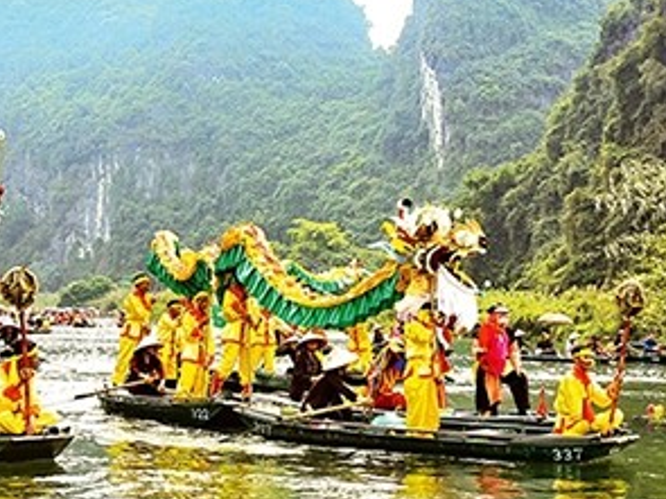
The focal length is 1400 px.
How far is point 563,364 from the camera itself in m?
36.5

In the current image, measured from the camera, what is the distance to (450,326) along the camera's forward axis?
48.4ft

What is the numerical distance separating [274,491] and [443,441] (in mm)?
2551

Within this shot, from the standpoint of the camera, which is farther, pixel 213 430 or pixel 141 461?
pixel 213 430

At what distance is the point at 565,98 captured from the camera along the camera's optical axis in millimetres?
76262

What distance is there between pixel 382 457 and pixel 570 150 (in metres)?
56.8

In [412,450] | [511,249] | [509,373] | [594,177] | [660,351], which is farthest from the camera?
[511,249]

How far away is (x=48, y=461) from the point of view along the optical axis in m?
13.3

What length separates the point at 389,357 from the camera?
16797 millimetres

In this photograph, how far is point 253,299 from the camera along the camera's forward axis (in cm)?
1917

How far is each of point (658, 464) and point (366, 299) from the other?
366 centimetres

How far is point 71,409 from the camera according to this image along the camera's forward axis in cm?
2011

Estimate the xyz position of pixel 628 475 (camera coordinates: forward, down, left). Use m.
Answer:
(14.05, 2.20, -2.88)

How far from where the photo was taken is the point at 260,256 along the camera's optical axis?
18.5 meters

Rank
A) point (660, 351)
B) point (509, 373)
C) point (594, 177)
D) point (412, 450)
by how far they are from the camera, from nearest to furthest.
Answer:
point (412, 450) → point (509, 373) → point (660, 351) → point (594, 177)

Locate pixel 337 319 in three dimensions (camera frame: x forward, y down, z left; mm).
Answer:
(16729, 830, -47)

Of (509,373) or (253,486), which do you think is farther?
(509,373)

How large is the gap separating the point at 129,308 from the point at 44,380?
6.73 m

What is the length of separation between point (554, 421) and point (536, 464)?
5.36 ft

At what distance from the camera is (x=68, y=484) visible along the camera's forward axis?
487 inches

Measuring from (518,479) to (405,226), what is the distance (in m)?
2.92

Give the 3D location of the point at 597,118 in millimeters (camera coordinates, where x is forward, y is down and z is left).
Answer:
(70094, -6486, -12983)

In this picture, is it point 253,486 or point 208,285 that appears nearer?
point 253,486
